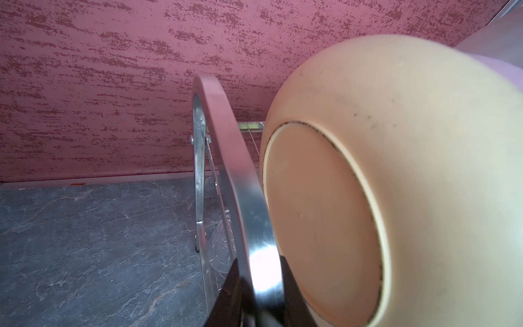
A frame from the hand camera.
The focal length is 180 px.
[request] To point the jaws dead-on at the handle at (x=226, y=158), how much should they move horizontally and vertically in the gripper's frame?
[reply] 0.013 m left, then 0.055 m up.
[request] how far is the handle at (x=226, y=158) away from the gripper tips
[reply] 0.057 m.
